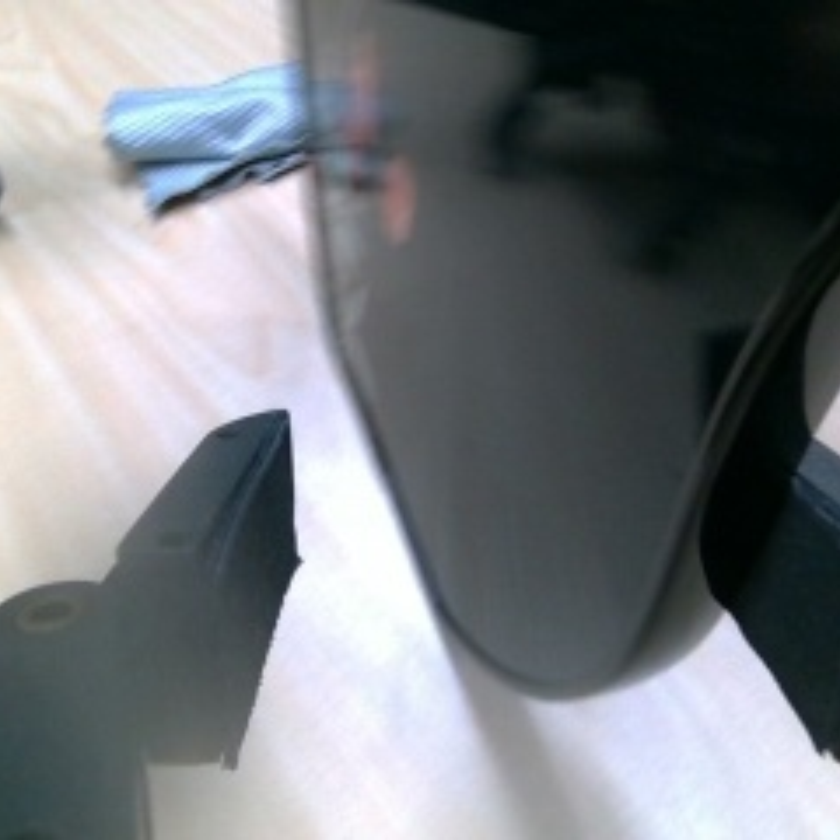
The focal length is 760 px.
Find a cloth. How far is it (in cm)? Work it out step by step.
Location: (211, 138)
Endpoints: (201, 89), (218, 189)
Size in the image = √((218 - 201)² + (189 - 89)²) = 101 px
Actual size ≈ 4.1 cm
Depth = focal length × actual size / size in the image = 760 × 4.1 / 101 = 30.9 cm
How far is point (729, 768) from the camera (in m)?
0.152
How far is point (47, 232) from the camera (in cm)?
28.4
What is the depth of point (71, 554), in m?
0.194
